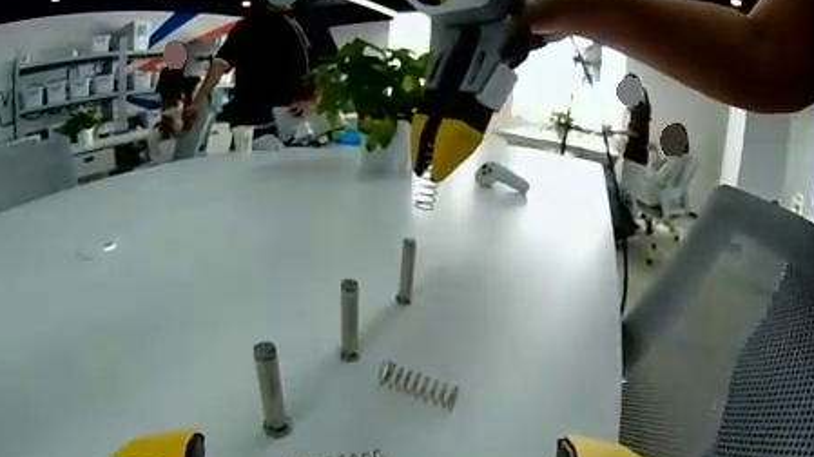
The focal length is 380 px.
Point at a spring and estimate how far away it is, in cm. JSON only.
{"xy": [436, 392], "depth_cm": 23.8}
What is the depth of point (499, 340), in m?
0.29
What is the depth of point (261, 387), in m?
0.18
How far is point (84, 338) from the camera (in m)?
0.25
